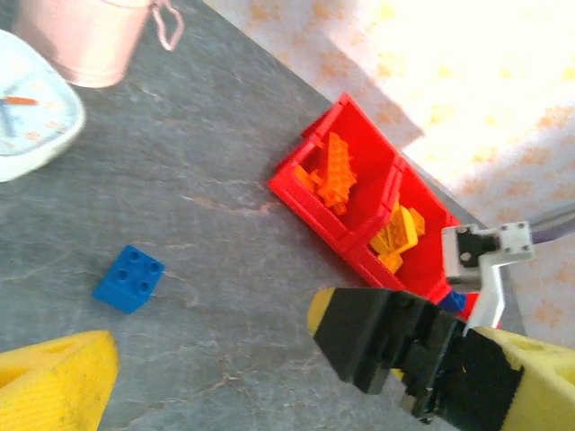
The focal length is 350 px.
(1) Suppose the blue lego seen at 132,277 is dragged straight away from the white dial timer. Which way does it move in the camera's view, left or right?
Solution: right
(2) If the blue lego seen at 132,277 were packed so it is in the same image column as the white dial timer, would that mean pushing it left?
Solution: yes
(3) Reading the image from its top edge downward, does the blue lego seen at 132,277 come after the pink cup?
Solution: yes
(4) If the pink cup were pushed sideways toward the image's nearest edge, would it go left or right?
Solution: left
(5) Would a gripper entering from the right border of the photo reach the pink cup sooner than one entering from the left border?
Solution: no
